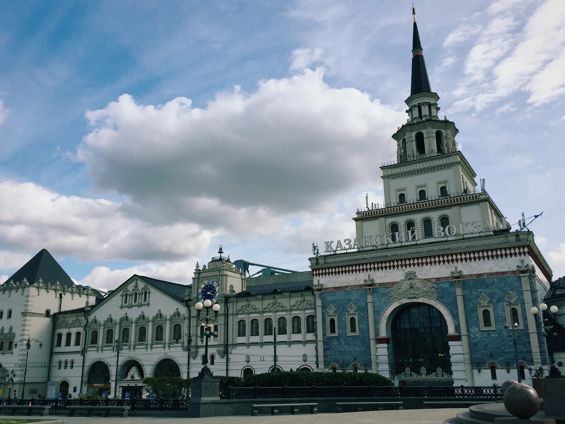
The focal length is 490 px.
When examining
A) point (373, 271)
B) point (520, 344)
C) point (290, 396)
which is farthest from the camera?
point (373, 271)

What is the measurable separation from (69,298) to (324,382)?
152ft

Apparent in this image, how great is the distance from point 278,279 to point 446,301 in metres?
36.7

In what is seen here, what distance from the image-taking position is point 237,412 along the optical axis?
22935 millimetres

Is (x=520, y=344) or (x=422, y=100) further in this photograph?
(x=422, y=100)

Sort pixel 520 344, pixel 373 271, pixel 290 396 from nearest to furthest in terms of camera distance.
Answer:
pixel 290 396 < pixel 520 344 < pixel 373 271

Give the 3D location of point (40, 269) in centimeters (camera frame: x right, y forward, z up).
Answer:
(-3167, 6397, -754)

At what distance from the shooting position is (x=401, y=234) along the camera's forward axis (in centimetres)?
4626

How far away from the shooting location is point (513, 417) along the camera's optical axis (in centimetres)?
1235

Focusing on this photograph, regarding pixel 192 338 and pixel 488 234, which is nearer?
pixel 488 234

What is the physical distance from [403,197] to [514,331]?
1636 cm

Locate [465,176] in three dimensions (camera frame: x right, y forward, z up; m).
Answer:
(17.79, 48.66, 3.41)

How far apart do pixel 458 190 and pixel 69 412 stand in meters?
36.6

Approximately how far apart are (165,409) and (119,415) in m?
2.80

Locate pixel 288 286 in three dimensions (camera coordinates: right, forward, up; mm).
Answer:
(677, 61415, -9194)

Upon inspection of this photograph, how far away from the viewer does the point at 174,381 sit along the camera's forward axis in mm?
41017

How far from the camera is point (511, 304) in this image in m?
38.9

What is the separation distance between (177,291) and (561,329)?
130 ft

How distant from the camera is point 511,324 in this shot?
38.4 m

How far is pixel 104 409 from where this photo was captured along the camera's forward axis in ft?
78.8

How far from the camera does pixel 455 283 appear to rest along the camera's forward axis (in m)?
41.0

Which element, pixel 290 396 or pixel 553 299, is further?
pixel 553 299

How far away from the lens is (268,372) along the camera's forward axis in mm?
30970
